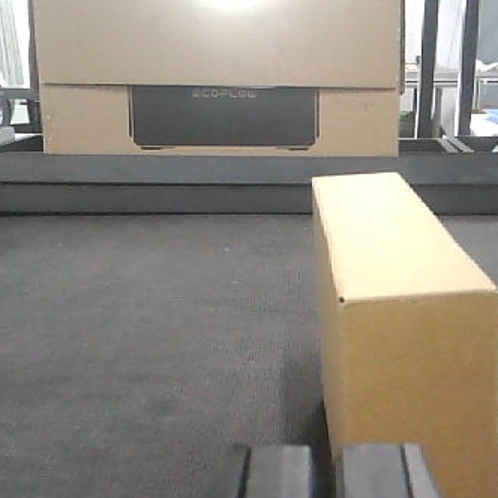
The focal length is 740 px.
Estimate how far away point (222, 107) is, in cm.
99.0
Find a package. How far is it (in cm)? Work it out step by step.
Position in the image: (150, 68)
Endpoints: (38, 65), (401, 70)
Span in the image = sqrt((401 - 38)^2 + (70 - 65)^2) = 363 px
Real span: about 47.6 cm
Distance = focal length * real span / span in the image = 740 * 47.6 / 363 = 97.0 cm
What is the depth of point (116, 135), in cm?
100.2
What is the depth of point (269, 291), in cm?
70.5
